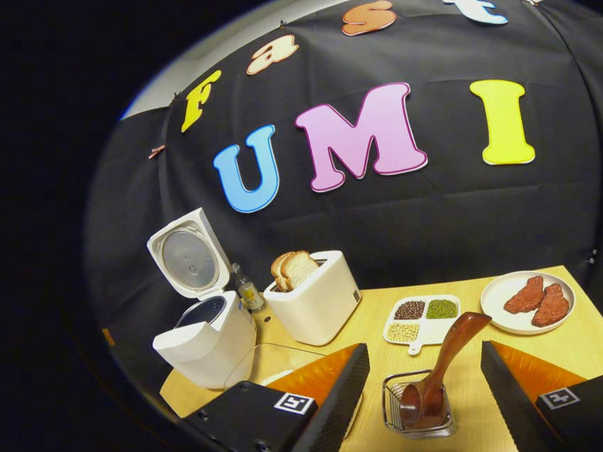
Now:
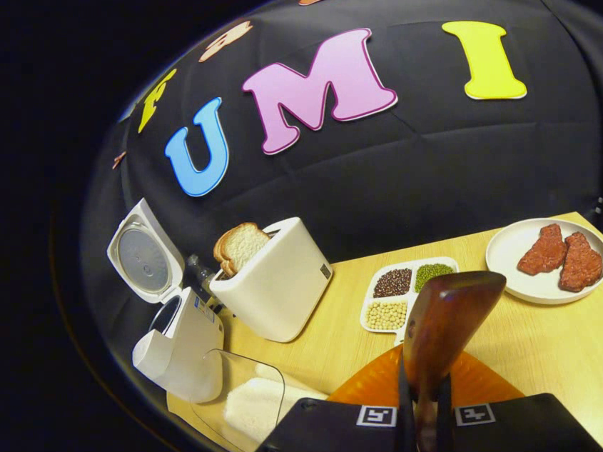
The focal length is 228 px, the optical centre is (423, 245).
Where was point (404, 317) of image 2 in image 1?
[416, 334]
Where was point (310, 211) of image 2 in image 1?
[346, 246]
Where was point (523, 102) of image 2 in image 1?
[531, 165]
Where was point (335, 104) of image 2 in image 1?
[377, 158]
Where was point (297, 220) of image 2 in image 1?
[340, 253]
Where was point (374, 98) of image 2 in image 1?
[409, 158]
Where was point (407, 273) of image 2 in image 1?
[421, 304]
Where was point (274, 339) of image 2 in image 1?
[308, 342]
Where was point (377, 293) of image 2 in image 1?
[397, 316]
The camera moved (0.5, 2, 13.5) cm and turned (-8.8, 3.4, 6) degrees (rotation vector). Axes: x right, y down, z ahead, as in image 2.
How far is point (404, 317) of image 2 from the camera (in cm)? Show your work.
Match in image 1: (416, 334)
Lens distortion: too large to triangulate
Estimated depth ≈ 30.8 cm
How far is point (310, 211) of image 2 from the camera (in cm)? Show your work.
Match in image 1: (346, 246)
Lens distortion: too large to triangulate
Estimated depth ≈ 53.5 cm
